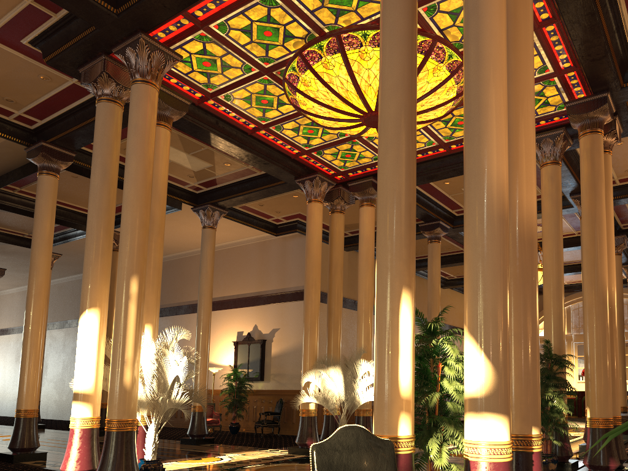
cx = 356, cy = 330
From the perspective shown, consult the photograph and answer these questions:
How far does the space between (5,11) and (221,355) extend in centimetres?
1193

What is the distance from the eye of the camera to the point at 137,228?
6882mm

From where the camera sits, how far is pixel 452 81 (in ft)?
26.4

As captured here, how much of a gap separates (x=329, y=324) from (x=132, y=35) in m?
6.63

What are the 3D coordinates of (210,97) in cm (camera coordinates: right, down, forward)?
(-248, -389, 888)

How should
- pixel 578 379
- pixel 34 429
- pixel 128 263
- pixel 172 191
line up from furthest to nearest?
pixel 578 379
pixel 172 191
pixel 34 429
pixel 128 263

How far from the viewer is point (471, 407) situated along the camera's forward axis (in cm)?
401

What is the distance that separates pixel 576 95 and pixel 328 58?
425 cm

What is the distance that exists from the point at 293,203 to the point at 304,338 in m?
4.55

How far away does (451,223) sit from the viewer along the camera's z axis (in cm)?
1497

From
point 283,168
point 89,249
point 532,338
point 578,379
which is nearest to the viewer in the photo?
point 532,338

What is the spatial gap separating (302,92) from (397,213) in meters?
4.71

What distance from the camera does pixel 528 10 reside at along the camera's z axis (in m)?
5.08

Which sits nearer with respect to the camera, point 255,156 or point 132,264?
point 132,264

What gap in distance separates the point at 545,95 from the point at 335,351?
6346 millimetres

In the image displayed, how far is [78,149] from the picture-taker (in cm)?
1089

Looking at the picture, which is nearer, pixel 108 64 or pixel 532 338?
pixel 532 338

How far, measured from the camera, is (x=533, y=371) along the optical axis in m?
4.67

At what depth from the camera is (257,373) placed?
16.7m

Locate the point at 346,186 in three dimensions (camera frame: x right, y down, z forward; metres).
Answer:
(-0.26, -3.38, 12.53)

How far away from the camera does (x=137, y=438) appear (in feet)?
25.2

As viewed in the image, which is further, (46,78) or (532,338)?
(46,78)

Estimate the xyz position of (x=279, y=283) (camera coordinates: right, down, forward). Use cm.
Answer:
(-242, -147, 1668)
